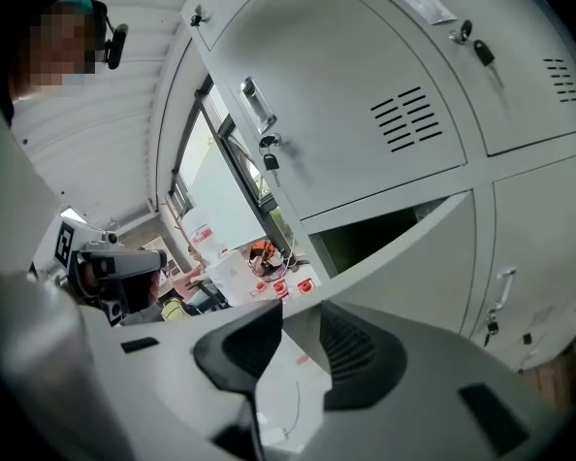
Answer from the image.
Operator: From this vantage point, how far off is point (272, 233) (m)? Leave out the unit.
Robot: 1.5
Operator: Quick one: depth of point (251, 280) (m)? Leave out the unit.
Robot: 1.2
Operator: I'd like to know the distance between point (323, 108) and point (415, 126). Answer in m. Leave out the unit.
Robot: 0.1
Operator: For the log: distance between point (251, 280) and point (239, 151) (m)? Leave out the unit.
Robot: 1.2
Operator: For this photo, is point (239, 151) or point (222, 171) closer to the camera?
Robot: point (239, 151)
